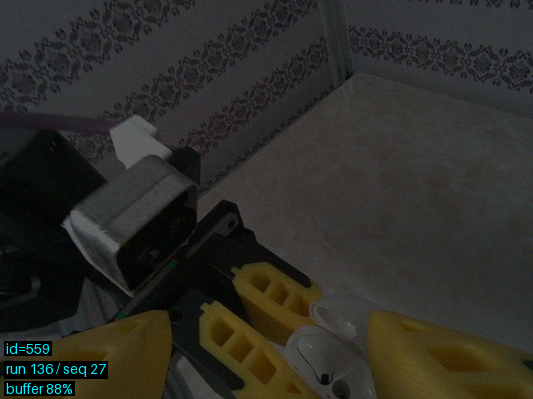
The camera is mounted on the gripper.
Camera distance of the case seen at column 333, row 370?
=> 12.8 centimeters
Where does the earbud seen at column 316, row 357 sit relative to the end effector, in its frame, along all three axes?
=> right 1.9 centimeters; down 4.0 centimeters; forward 2.1 centimeters
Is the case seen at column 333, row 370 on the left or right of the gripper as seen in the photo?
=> right
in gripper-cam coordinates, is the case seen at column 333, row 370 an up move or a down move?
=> down
